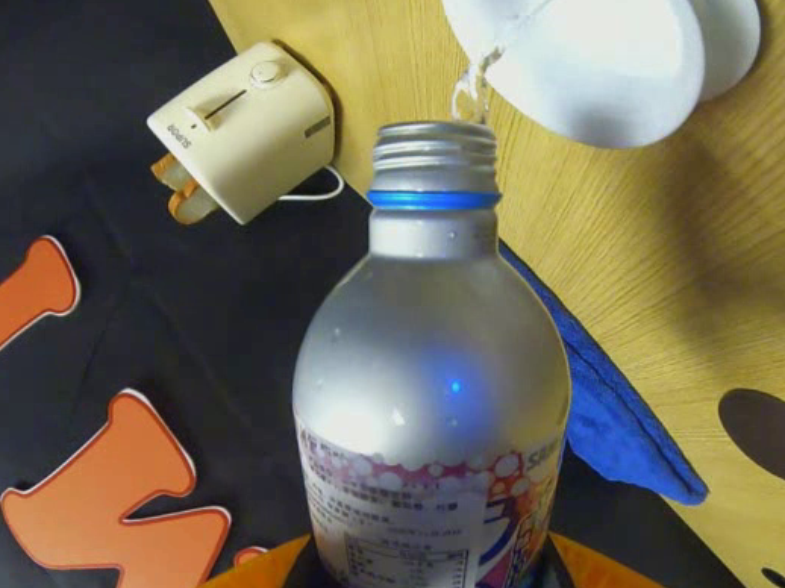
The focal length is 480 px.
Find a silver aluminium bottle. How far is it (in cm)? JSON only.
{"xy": [431, 375], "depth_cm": 8.3}
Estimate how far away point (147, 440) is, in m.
0.457
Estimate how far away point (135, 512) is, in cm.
42.9
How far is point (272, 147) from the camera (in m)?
0.371
